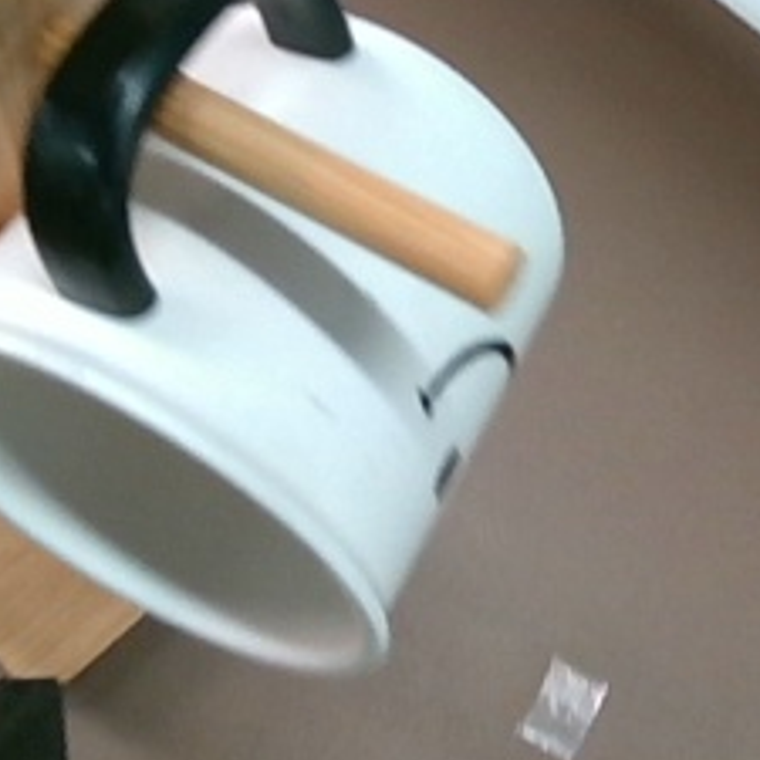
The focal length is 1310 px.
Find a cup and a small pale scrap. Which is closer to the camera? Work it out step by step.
Cup: pixel (217, 403), depth ≈ 18.3 cm
Small pale scrap: pixel (572, 697), depth ≈ 47.3 cm
Compare the depths: 18.3 < 47.3
Closer to the camera: cup
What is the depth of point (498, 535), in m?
0.484
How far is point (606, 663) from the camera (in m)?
0.480
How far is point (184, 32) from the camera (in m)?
0.174
